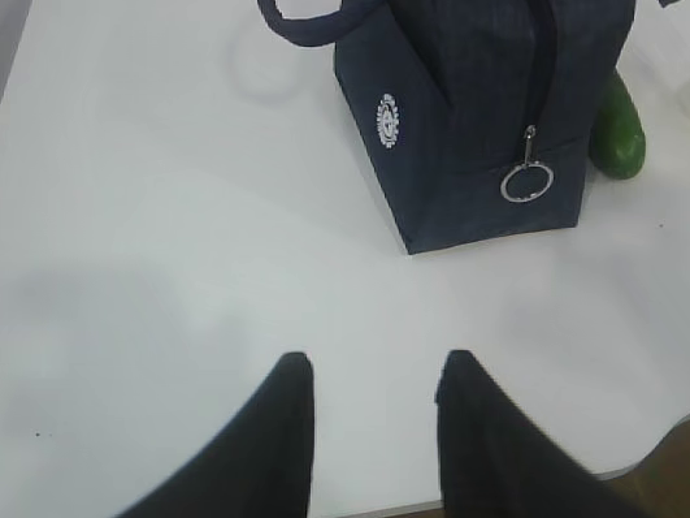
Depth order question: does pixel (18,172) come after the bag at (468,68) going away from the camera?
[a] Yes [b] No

[a] Yes

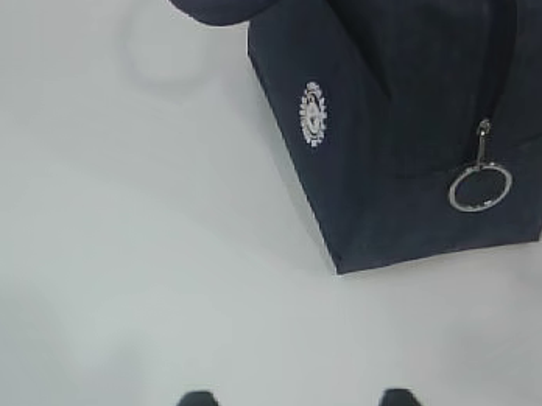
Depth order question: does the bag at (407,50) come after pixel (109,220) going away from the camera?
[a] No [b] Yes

[a] No

